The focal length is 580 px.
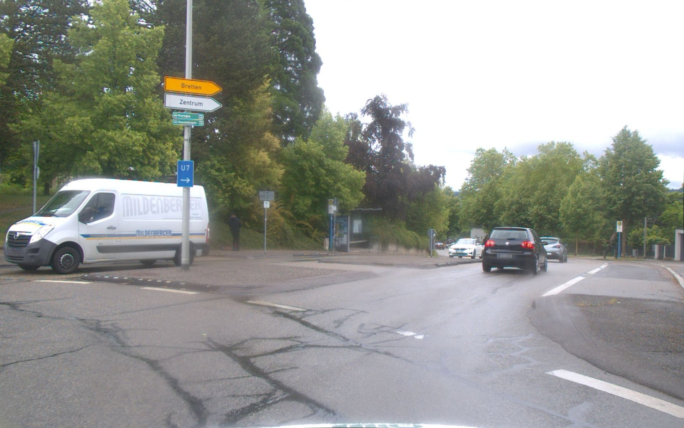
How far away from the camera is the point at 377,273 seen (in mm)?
17098

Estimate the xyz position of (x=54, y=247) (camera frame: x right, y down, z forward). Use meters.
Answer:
(-7.20, 0.87, 14.14)

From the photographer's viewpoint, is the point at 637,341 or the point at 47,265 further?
the point at 47,265

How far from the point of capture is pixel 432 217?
56158mm

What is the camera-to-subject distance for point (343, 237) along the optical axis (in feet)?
130

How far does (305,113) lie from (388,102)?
6.91 metres

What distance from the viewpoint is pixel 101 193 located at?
15.2 metres

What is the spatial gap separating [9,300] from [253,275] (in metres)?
5.18

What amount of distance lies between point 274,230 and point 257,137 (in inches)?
207

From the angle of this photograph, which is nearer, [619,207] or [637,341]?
[637,341]

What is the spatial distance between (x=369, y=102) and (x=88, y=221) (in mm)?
34120

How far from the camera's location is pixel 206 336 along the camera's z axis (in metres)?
7.22

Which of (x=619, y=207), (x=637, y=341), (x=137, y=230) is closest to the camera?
(x=637, y=341)

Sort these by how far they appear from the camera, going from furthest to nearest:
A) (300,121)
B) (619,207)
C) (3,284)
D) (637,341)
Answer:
(619,207) → (300,121) → (3,284) → (637,341)

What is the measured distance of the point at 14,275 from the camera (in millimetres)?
14043

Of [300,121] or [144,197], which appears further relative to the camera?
[300,121]

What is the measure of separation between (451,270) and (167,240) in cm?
898

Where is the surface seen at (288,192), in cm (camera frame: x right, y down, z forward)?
(-398, -117, 3881)

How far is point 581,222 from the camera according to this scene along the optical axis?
68344 millimetres

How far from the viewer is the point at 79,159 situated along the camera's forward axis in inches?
925

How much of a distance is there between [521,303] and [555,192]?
7040 cm

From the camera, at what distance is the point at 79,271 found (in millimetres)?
14911

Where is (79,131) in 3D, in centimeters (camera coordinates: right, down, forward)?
(-1057, -298, 2265)
